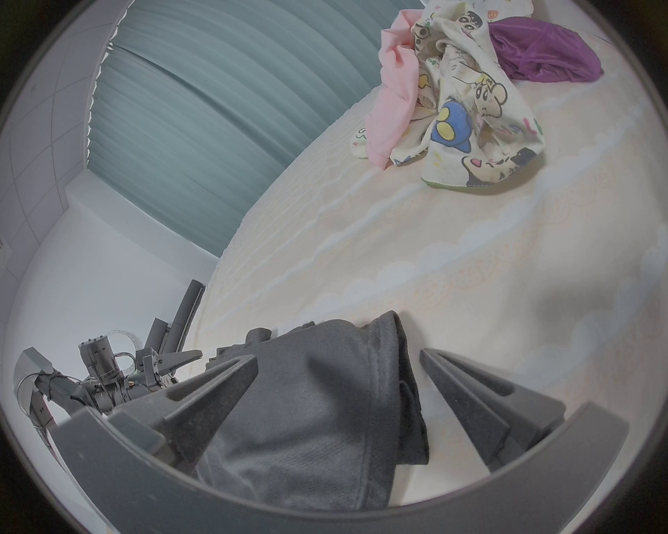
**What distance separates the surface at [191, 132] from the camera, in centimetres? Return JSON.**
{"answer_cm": 106.9}

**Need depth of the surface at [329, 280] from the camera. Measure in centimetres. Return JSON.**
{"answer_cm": 16.2}

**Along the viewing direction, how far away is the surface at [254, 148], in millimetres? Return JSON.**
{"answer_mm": 1263}

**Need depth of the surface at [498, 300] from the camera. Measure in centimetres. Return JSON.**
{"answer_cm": 6.5}

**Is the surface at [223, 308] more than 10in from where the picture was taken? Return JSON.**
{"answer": true}

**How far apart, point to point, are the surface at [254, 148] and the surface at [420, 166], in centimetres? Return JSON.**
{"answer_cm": 161.3}

